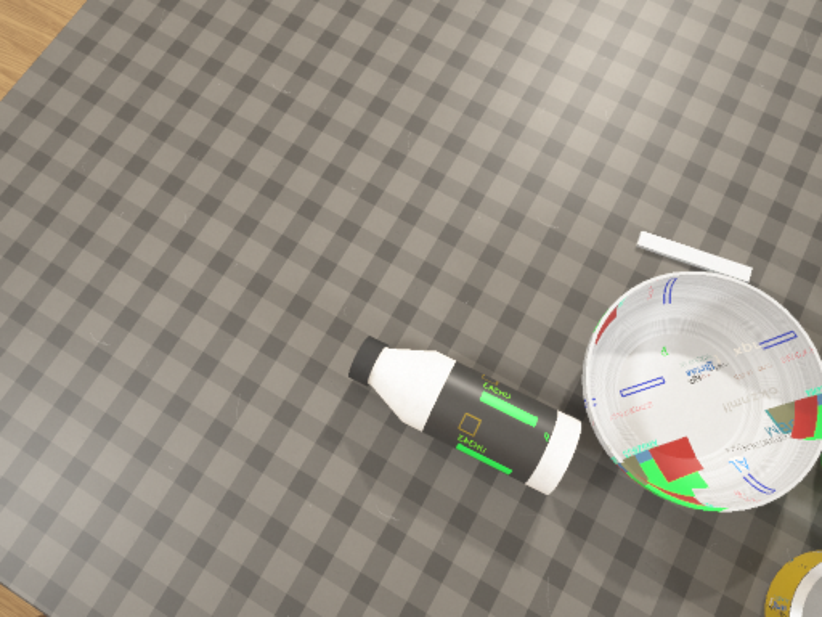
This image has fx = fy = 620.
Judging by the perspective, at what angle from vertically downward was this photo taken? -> approximately 16 degrees
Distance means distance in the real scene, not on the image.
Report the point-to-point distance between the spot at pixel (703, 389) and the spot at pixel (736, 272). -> approximately 3.5 in
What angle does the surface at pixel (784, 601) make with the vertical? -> approximately 1 degree
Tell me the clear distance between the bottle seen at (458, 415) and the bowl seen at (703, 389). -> approximately 0.2 in
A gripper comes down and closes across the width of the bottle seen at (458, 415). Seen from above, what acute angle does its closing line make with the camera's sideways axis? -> approximately 61 degrees
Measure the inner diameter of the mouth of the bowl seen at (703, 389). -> approximately 5.6 in
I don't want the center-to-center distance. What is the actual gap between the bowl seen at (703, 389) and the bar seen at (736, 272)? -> approximately 1.2 in
